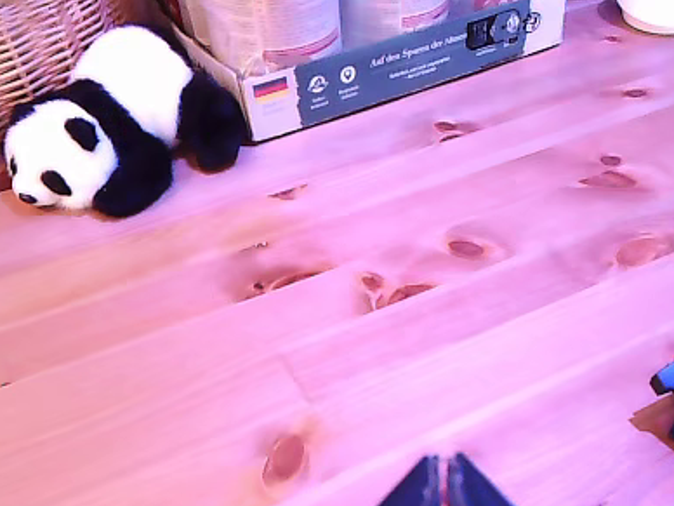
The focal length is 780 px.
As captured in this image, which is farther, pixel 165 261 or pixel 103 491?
pixel 165 261

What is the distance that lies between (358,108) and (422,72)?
63 mm

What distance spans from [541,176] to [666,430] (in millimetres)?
231

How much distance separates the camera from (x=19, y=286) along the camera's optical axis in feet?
1.629

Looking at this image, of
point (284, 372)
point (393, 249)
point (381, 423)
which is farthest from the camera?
point (393, 249)

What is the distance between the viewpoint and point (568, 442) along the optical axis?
37.8 centimetres

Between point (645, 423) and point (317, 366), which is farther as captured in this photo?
point (317, 366)

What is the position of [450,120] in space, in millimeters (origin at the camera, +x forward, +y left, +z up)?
(622, -90, 104)

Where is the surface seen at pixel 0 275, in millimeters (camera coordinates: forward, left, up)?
(505, 203, -15)

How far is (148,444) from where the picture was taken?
0.398m

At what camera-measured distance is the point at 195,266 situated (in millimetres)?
501

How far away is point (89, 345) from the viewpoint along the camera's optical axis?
0.453m

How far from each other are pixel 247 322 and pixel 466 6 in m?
0.346

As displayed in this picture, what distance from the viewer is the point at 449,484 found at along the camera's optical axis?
11.8 centimetres

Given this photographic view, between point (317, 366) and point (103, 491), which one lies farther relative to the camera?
point (317, 366)

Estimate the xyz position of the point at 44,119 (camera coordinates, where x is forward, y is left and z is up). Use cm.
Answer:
(52.9, 18.4, 8.4)

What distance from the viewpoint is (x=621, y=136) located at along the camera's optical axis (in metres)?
0.594

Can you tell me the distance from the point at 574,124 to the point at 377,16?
172 millimetres

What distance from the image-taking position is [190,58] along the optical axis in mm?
635

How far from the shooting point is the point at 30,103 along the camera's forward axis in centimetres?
54.4

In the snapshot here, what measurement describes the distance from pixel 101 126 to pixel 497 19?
1.075 feet

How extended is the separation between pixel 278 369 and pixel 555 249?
7.67 inches

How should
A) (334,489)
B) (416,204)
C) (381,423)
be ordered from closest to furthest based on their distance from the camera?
1. (334,489)
2. (381,423)
3. (416,204)
